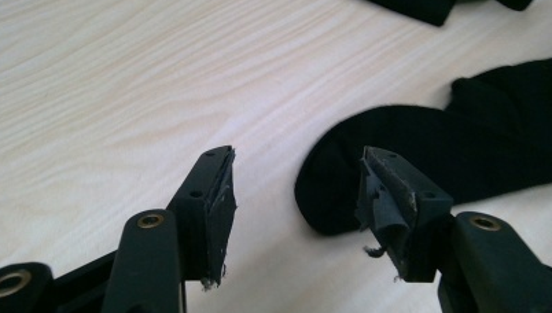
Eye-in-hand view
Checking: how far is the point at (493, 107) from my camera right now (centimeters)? 18 centimeters.
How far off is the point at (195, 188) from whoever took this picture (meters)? 0.08 meters.
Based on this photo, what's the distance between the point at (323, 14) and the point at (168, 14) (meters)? 0.11 meters.
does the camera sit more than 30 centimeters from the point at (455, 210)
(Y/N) N.
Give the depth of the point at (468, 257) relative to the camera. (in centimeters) 6 centimeters.
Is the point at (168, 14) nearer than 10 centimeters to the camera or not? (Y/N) N.
